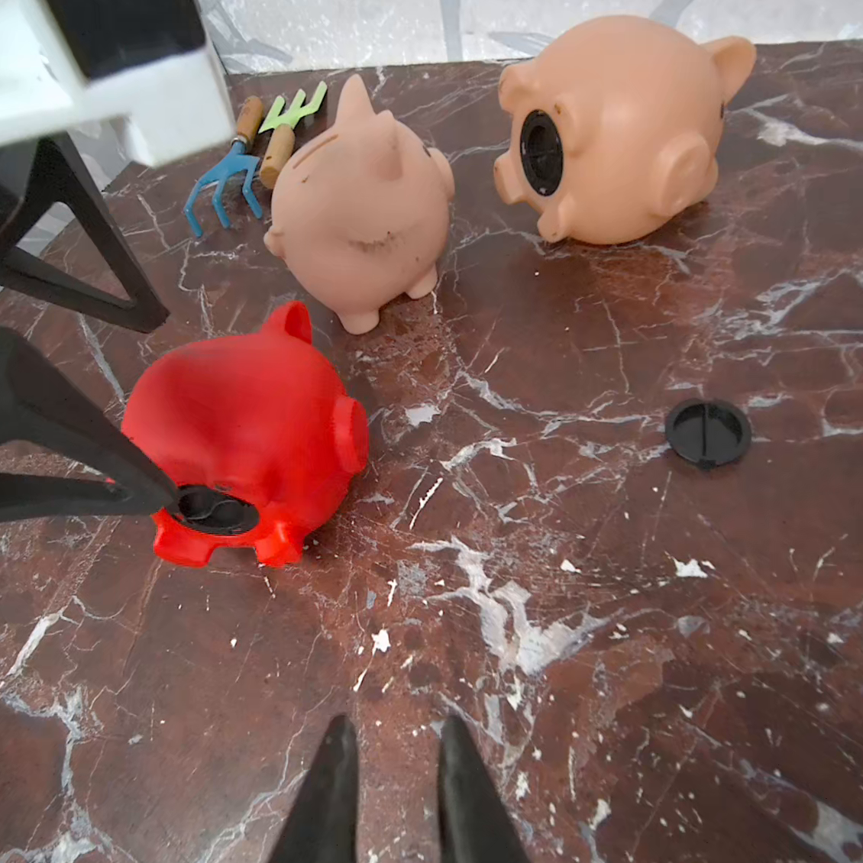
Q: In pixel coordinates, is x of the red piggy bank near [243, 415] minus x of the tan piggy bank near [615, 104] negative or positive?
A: Negative
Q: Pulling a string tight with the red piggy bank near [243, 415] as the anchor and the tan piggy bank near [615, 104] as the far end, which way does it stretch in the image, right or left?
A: Right
